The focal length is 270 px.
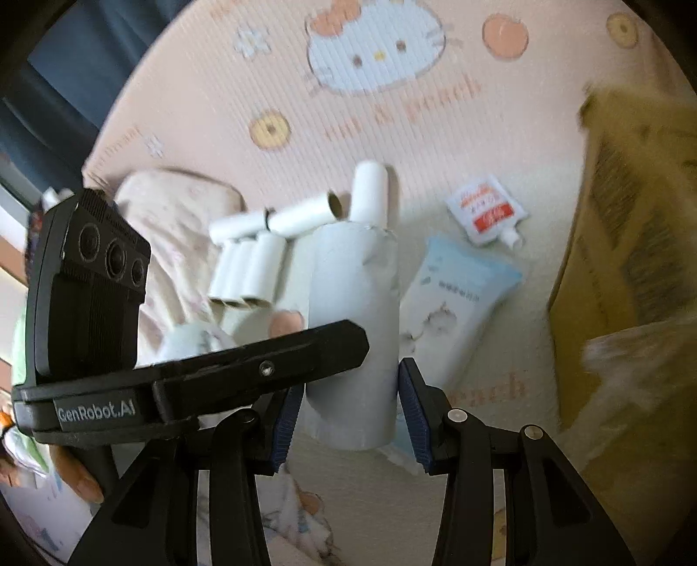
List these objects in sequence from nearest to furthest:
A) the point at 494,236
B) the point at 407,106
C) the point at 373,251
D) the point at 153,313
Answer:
the point at 373,251, the point at 494,236, the point at 407,106, the point at 153,313

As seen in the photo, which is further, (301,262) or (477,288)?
(301,262)

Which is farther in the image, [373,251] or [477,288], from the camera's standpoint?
[477,288]

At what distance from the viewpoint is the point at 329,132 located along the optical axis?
0.306 meters

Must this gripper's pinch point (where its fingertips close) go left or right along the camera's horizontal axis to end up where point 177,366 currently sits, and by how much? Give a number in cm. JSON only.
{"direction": "left", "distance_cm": 4.5}

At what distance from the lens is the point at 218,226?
14.68 inches

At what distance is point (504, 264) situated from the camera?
0.195 metres

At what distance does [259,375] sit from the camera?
0.230 ft

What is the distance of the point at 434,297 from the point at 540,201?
169 mm

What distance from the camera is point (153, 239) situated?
0.359 m

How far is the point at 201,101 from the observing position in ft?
0.928

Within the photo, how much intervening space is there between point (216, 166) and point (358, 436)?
449mm

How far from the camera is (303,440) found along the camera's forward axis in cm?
23.1

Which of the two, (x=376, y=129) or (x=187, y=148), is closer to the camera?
(x=376, y=129)

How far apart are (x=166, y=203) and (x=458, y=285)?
0.468 meters

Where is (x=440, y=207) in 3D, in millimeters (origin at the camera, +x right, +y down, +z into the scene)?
(103, -97, 276)

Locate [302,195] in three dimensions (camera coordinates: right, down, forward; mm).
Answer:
(-67, -143, 367)

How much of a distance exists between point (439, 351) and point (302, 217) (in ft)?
0.780

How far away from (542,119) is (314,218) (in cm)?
33.1

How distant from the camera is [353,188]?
0.300 meters

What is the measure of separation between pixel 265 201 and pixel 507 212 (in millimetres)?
344

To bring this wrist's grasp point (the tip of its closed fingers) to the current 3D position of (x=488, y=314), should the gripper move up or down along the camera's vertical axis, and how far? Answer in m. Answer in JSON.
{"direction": "up", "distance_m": 0.022}

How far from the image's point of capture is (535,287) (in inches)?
7.56

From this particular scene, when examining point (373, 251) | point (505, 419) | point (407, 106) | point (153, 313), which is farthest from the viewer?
point (153, 313)

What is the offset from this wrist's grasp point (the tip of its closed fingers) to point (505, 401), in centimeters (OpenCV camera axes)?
(12.0, 4.6, 3.9)

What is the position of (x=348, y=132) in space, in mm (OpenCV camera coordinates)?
(0, -211, 303)

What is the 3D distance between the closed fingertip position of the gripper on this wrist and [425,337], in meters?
0.081
